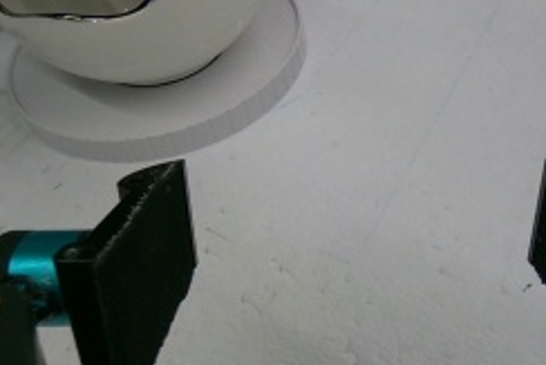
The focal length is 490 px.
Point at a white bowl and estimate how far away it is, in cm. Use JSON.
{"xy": [128, 14], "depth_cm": 19.2}
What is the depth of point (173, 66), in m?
0.229
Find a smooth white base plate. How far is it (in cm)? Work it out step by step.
Position in the image: (101, 122)
Edge pixels: (32, 120), (302, 46)
Size in the image = sqrt((302 - 32)**2 + (120 - 46)**2) = 280 px
Physical size ~ 14.5 cm
Depth = focal length * physical size / size in the image = 490 * 14.5 / 280 = 25.4 cm
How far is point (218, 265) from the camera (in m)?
0.202
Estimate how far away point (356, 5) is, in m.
0.309
